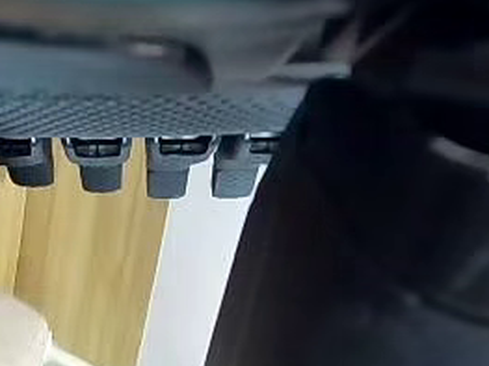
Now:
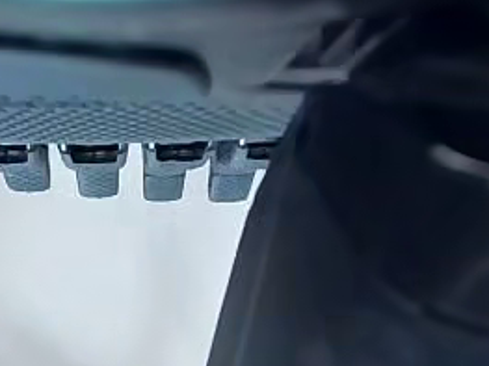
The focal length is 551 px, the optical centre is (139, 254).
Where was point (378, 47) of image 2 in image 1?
on the gripper
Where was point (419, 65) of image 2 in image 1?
on the gripper
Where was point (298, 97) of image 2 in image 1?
on the gripper
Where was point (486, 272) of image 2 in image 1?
on the gripper
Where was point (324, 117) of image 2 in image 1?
on the gripper
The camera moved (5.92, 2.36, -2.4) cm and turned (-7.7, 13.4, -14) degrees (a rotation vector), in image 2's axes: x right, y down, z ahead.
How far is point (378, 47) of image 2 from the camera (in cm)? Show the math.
Same point in image 1: it moves with the camera, so can't triangulate
Estimated depth ≈ 4.9 cm
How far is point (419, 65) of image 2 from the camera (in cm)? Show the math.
Same point in image 1: it moves with the camera, so can't triangulate
Estimated depth ≈ 4.7 cm
